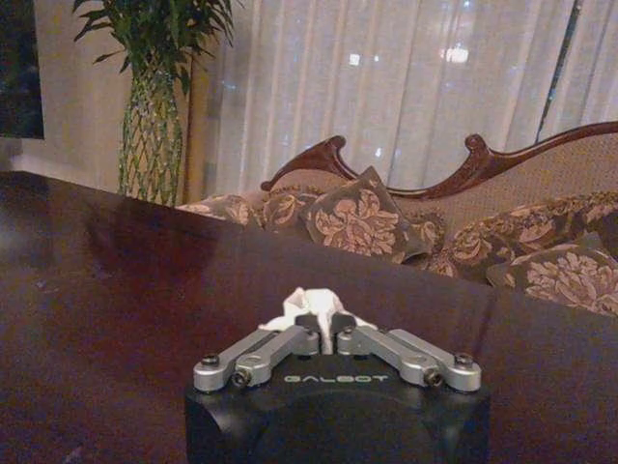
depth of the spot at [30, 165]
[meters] 2.220
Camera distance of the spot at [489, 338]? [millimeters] 276
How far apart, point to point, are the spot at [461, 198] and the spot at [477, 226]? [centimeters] 25.6
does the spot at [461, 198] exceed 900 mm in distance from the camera Yes
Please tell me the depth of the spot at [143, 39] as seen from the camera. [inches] 69.0
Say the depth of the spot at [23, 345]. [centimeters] 20.5
